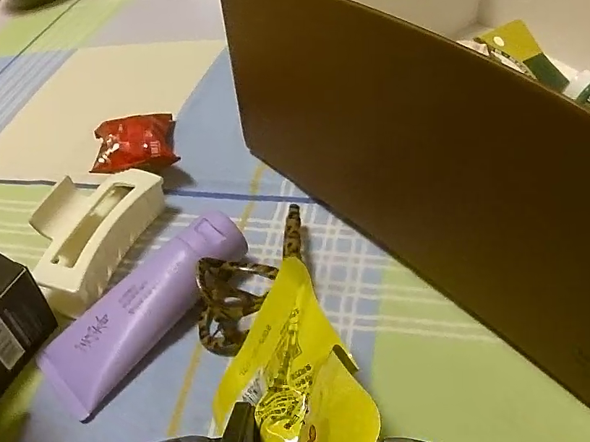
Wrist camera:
### If you crop this photo from the top edge downward, is the lilac tube the last of the two to be cut away, compared with the red snack packet at pixel <135, 139>?
yes

### Which way should the gripper drift, left or right, to bump into the lilac tube?
left

